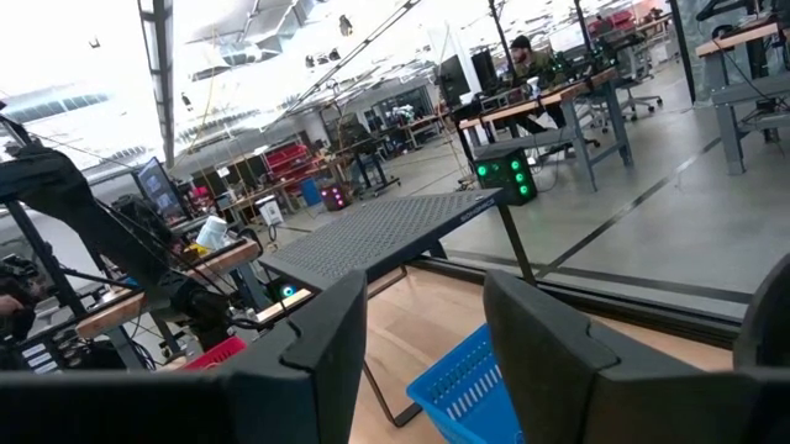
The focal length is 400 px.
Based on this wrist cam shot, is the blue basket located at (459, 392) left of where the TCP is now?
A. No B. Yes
A. No
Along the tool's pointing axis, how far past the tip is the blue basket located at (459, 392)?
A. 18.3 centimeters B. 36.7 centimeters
A. 18.3 centimeters
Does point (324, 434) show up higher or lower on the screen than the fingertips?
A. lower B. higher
A. lower
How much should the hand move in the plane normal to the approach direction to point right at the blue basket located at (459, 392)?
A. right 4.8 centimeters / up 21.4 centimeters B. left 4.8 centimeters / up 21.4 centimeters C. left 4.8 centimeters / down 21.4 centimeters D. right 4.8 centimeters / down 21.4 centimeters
D. right 4.8 centimeters / down 21.4 centimeters
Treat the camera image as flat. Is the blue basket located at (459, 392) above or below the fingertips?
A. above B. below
B. below
